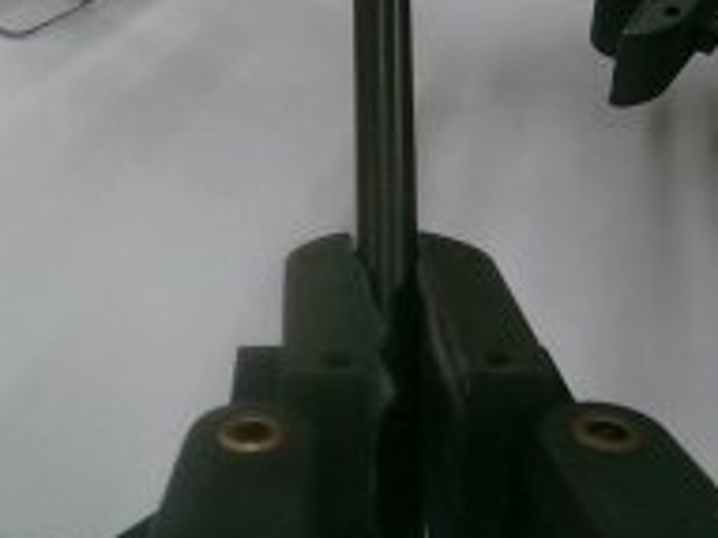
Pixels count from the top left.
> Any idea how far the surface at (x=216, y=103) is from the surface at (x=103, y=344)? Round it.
around 13 centimetres
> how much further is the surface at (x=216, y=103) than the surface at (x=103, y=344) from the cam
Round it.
around 9 centimetres
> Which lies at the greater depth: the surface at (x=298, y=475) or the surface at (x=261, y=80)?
the surface at (x=261, y=80)
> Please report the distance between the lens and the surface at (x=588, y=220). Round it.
around 30 centimetres
